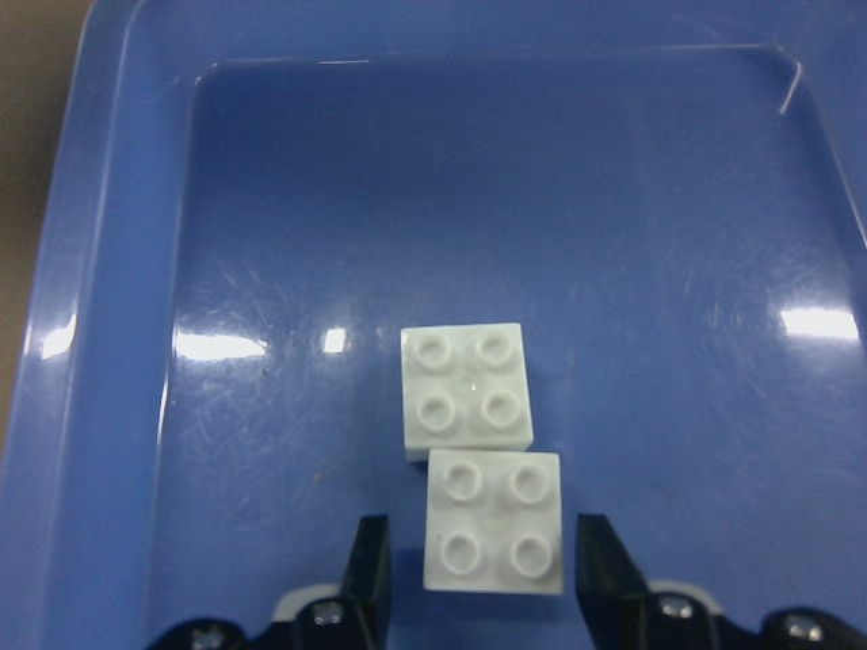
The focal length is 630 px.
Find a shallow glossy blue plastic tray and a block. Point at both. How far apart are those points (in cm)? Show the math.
Shallow glossy blue plastic tray: pixel (630, 179), depth: about 21.0 cm
Block: pixel (495, 528), depth: about 14.8 cm
Offset in the image plane: about 10.9 cm
Depth offset = 21.0 - 14.8 = 6.2 cm
Total distance = sqrt(offset in the image plane^2 + depth offset^2) = sqrt(10.9^2 + 6.2^2) = 12.5 cm
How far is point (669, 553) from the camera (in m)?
0.166
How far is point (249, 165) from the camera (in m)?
0.209
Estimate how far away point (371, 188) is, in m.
0.207
